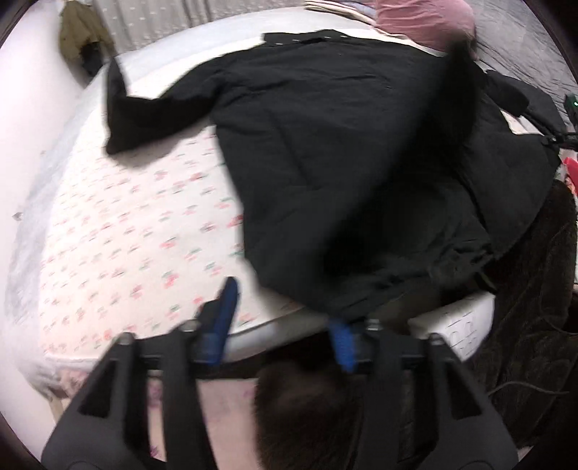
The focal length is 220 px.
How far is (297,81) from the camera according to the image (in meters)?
0.294

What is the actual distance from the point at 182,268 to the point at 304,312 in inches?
4.99

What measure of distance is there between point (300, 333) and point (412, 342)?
118 millimetres

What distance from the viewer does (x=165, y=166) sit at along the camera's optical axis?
0.275 metres

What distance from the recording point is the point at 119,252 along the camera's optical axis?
22.0 cm

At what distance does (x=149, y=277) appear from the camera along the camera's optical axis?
0.205 metres

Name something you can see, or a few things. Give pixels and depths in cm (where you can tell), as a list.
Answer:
- dark fuzzy rug [534, 325]
- large black jacket [343, 152]
- cherry-print bed sheet [137, 224]: 23.6 cm
- pink pillow [422, 18]

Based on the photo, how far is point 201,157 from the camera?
27.6 cm

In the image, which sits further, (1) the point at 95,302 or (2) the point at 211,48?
(2) the point at 211,48

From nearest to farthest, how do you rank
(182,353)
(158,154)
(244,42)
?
(182,353) → (158,154) → (244,42)

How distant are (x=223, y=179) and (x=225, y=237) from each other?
78 mm

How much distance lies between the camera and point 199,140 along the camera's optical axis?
293mm

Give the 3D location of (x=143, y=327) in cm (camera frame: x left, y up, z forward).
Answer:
(13.9, -9.6, 18.2)

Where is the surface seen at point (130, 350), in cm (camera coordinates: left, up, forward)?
(5.7, -4.5, 6.1)

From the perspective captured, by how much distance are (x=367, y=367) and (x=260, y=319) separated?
0.126 metres

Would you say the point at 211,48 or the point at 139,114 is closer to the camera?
the point at 139,114

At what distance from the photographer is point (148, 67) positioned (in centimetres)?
55.9

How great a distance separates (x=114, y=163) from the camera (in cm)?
29.8
